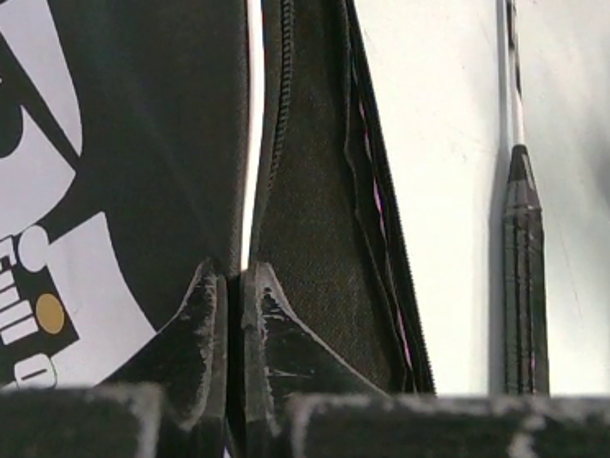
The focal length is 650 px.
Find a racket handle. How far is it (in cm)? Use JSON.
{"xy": [525, 233], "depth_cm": 42.4}
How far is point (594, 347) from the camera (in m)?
0.442
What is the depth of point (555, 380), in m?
0.421
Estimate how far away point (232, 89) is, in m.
0.165
